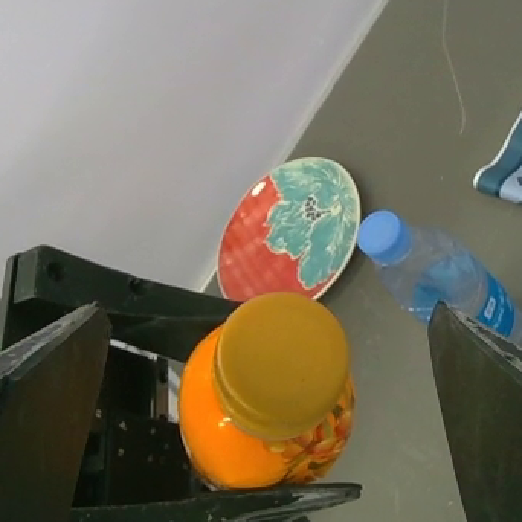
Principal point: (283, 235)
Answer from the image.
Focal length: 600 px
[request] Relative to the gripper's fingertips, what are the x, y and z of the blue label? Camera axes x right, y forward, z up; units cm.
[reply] (17.8, 32.5, -3.7)
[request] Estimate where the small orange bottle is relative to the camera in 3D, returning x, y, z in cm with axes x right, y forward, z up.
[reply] (-0.5, 16.7, -4.3)
